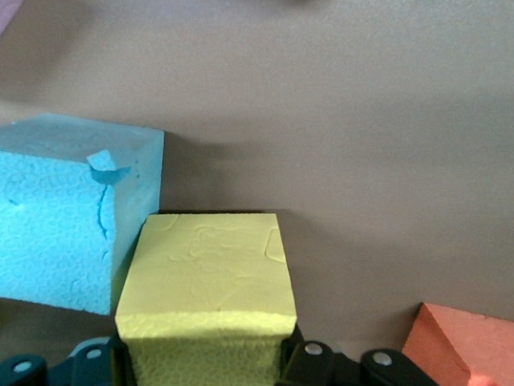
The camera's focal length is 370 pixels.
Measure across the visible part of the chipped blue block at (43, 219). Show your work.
True size: about 8.2 cm
Edge pixels: (31, 301), (59, 115)
Size in the image = sqrt((59 - 31)^2 + (301 - 115)^2) = 188 px
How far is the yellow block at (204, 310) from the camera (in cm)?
11.8
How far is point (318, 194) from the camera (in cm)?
17.9
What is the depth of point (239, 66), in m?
0.164
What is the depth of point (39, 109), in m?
0.178
